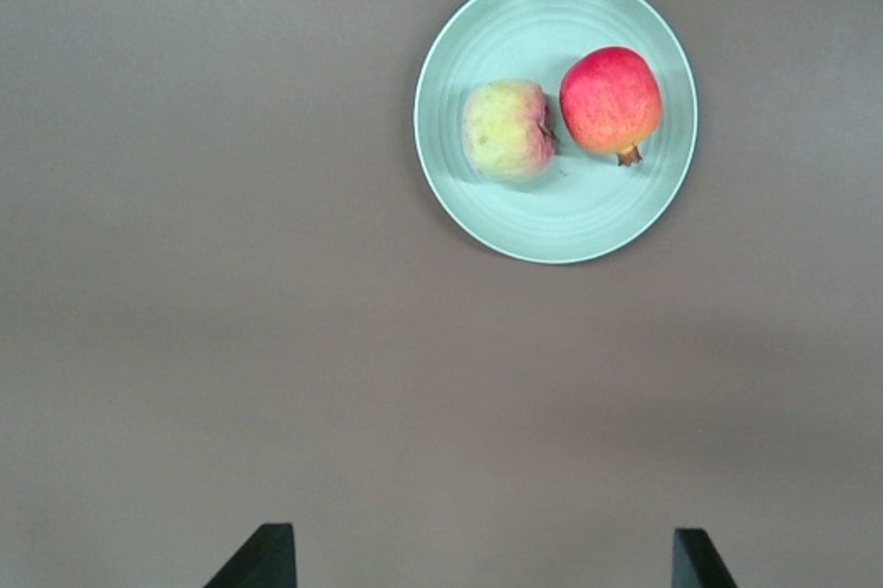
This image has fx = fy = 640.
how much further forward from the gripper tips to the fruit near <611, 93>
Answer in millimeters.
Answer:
317 mm
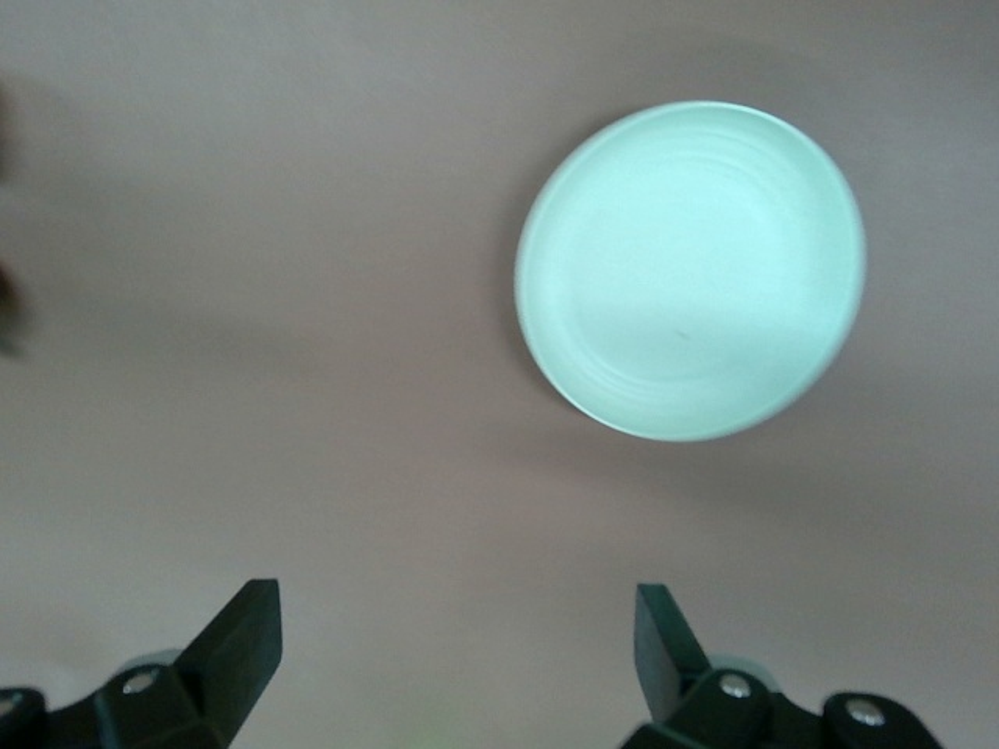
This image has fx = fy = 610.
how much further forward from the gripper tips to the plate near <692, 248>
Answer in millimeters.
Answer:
265 mm
